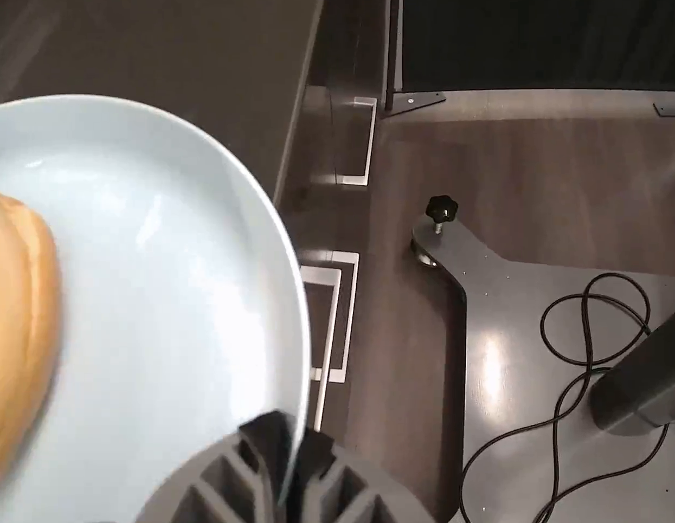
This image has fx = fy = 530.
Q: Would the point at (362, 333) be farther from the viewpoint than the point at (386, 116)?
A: no
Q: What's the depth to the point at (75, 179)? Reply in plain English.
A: The camera is 16.8 centimetres from the point at (75, 179).
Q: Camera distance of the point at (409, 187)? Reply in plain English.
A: The camera is 122.0 centimetres from the point at (409, 187).
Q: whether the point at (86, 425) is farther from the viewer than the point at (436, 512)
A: no
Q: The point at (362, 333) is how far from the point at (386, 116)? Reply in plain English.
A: approx 59.5 centimetres
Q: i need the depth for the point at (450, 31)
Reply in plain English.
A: 118.9 centimetres, roughly.
